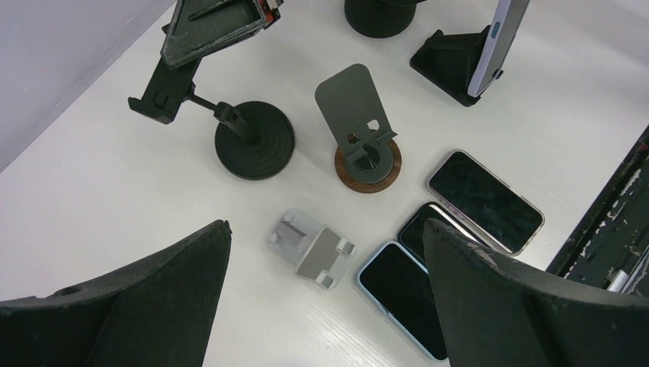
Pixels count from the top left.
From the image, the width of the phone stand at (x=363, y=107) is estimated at 7 cm.
